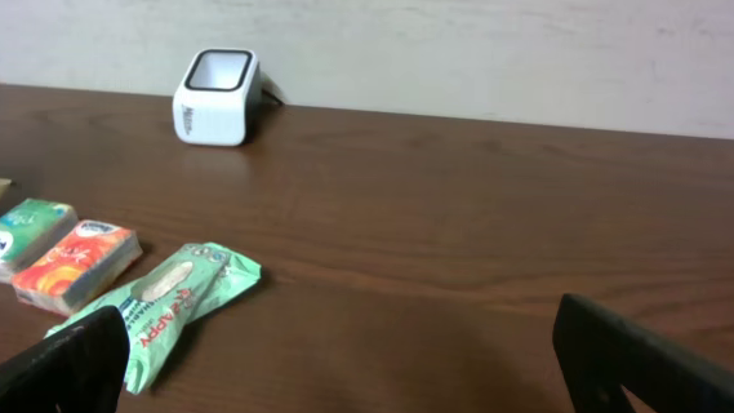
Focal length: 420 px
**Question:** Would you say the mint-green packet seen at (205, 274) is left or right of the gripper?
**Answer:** left

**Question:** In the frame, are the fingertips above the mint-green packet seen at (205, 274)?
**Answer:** no

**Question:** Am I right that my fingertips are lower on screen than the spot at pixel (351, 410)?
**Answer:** no

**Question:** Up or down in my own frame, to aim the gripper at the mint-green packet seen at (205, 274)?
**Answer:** down

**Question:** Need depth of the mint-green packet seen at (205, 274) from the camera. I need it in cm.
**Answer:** 29.2

